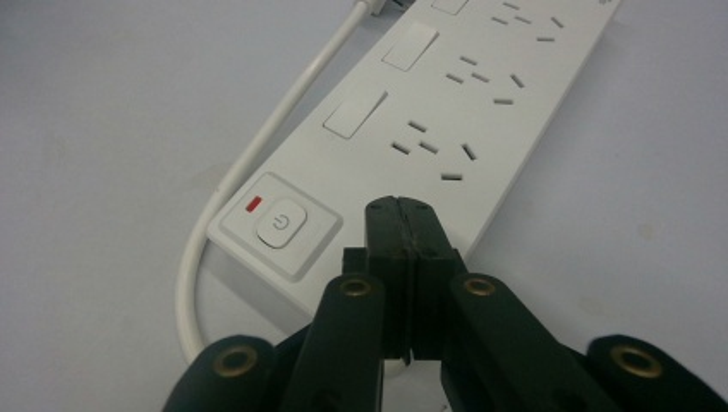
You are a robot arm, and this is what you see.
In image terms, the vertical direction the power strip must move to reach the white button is down.
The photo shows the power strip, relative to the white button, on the right.
